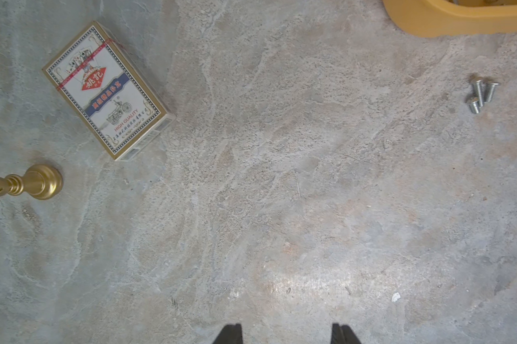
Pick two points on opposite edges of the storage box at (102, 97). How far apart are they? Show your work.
Real span ≈ 5.6 cm
Edge pixels: (80, 115), (136, 70)
Span in the image = √((136 − 80)² + (115 − 70)²) = 72 px
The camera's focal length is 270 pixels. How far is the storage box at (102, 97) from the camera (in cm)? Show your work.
Distance from the camera = focal length × real span ÷ span in the image = 270 × 5.6 ÷ 72 = 21.0 cm
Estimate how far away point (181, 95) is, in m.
0.23
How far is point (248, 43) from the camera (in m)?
0.23
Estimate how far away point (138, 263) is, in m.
0.24
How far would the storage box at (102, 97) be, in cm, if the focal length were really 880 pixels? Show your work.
Distance from the camera = focal length × real span ÷ span in the image = 880 × 5.6 ÷ 72 = 68.4 cm
